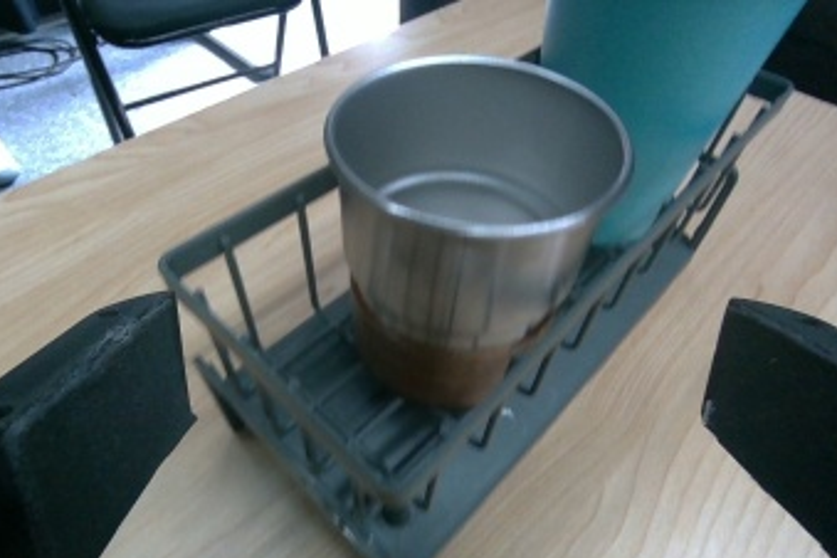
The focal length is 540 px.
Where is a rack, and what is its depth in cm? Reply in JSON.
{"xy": [349, 455], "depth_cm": 11.1}
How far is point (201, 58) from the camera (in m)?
1.67
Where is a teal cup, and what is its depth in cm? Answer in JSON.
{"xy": [670, 55], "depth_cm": 15.7}
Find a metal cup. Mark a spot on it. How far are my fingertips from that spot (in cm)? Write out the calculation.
Where the fingertips would meet: at (440, 332), depth ≈ 11.4 cm
Metal cup: at (480, 154), depth ≈ 18.0 cm
Ahead = object depth − fingertip depth = 18.0 − 11.4 = 6.6 cm
Right of the fingertips ≈ 1.9 cm
Down from the fingertips ≈ -5.5 cm
Distance = √(ahead² + right² + down²) = √(6.6² + 1.9² + (-5.5)²) = 8.8 cm
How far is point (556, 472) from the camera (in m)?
0.21
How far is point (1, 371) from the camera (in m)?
0.24
